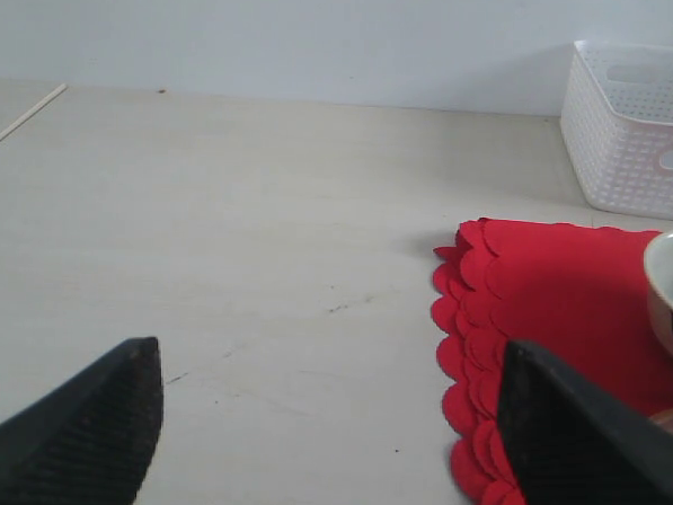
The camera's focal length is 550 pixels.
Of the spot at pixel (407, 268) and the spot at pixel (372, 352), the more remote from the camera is the spot at pixel (407, 268).
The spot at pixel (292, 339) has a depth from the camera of 327 mm.
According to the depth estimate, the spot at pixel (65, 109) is 564 mm from the camera.
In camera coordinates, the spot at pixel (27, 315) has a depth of 333 mm.
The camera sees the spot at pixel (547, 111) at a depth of 601 mm.
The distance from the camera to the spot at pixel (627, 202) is 442 mm.
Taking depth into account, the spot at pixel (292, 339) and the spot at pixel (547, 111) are 426 mm apart.
